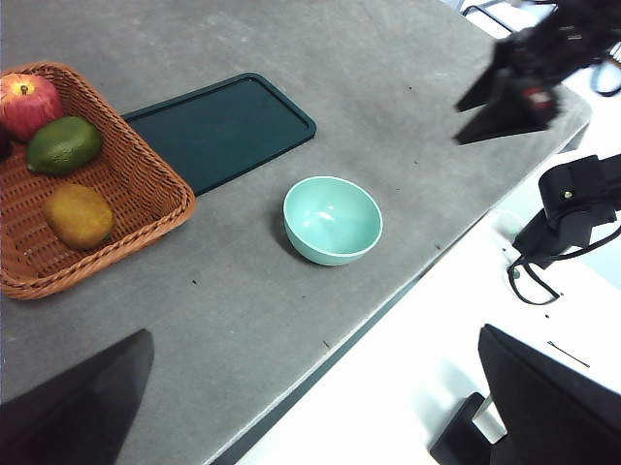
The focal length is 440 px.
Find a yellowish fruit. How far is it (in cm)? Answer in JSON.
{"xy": [79, 216], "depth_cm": 43.2}
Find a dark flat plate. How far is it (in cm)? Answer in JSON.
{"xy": [218, 127], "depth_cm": 62.6}
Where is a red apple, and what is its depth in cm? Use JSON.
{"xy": [28, 102], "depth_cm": 47.6}
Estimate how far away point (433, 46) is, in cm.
92.3
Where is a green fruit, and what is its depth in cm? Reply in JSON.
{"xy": [63, 144], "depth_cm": 47.7}
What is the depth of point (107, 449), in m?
0.101
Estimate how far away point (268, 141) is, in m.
0.633
